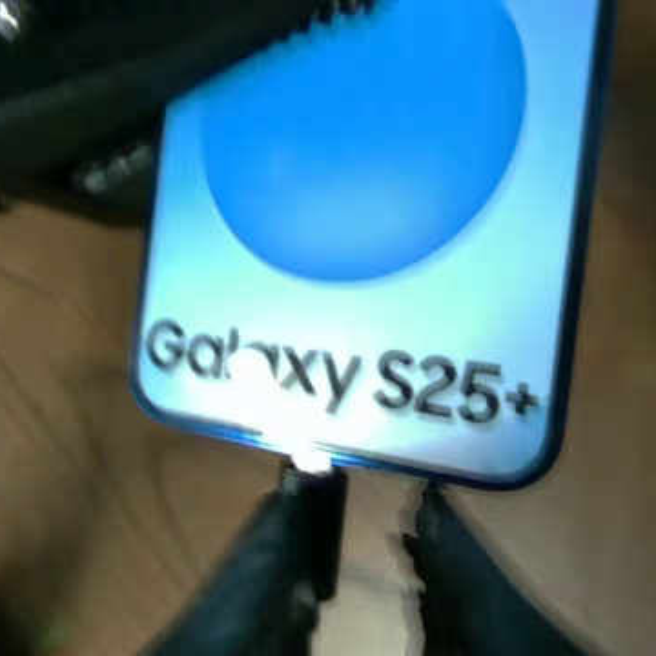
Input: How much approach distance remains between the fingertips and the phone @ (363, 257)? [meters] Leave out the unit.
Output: 0.012
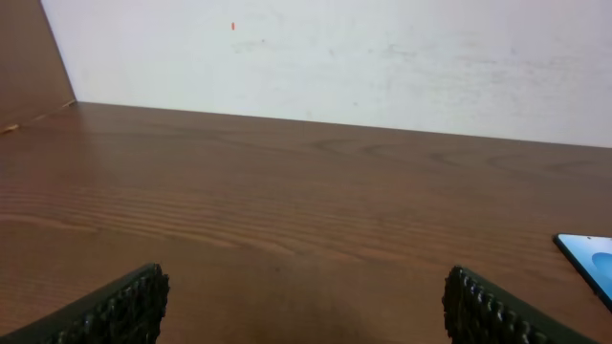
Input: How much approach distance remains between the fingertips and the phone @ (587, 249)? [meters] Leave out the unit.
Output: 0.197
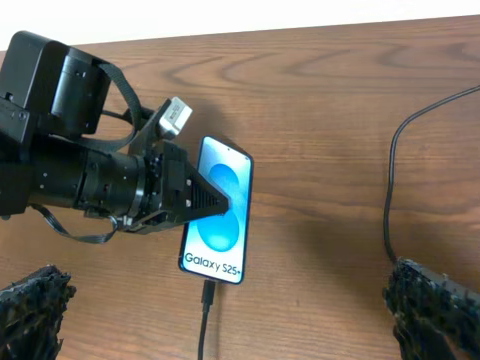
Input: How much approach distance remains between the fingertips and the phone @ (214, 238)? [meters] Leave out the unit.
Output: 0.206
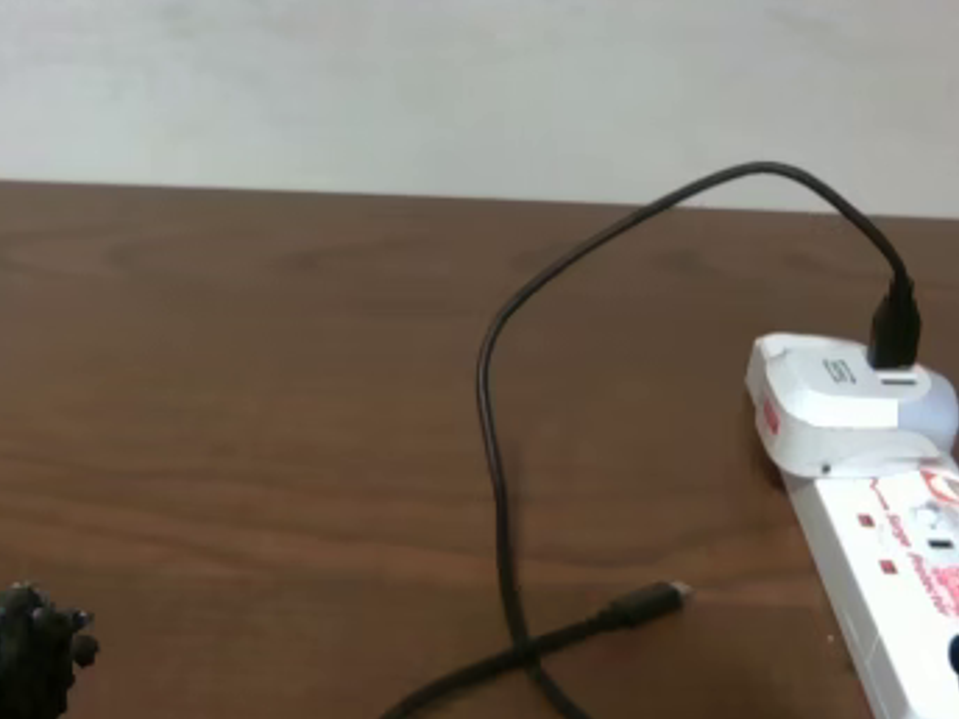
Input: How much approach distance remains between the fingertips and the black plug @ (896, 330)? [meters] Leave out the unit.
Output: 0.235
